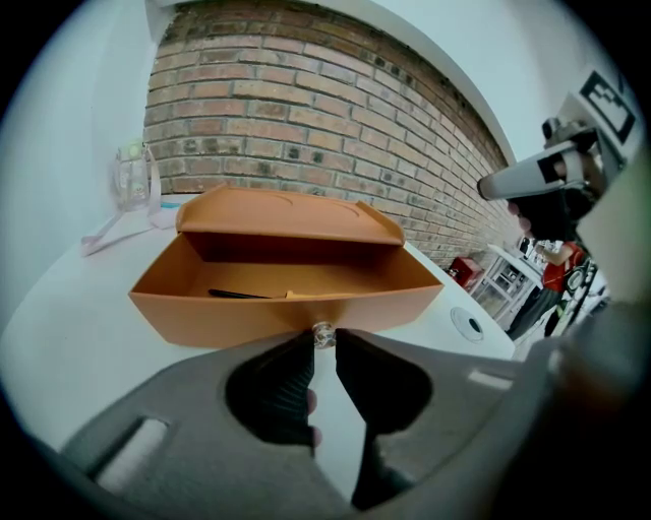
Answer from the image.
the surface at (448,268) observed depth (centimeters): 114.5
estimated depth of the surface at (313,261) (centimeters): 20.5
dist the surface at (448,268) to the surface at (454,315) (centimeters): 132.2
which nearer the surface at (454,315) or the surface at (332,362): surface at (332,362)
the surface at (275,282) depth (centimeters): 16.2
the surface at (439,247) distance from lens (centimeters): 92.0
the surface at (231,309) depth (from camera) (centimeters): 9.0
